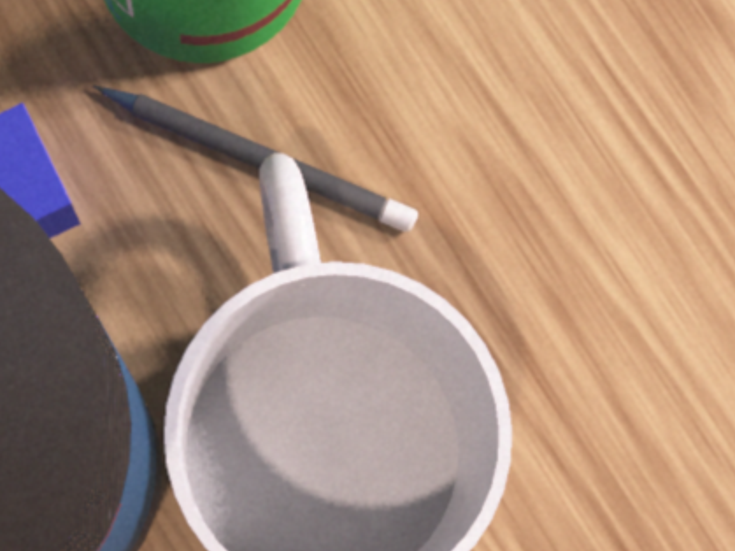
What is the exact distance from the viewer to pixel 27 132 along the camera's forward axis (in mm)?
484

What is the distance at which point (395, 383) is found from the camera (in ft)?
1.671

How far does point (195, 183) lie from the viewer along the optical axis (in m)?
0.518

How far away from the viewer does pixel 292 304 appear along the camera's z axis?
0.475 metres

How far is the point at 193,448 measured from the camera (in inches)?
19.75

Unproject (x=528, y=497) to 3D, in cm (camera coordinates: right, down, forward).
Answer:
(4.7, 6.5, 51.1)

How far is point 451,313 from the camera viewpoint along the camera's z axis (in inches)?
17.08

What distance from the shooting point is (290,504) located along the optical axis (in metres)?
0.501

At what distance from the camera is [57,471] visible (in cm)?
26.4

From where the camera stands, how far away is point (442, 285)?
0.519 metres
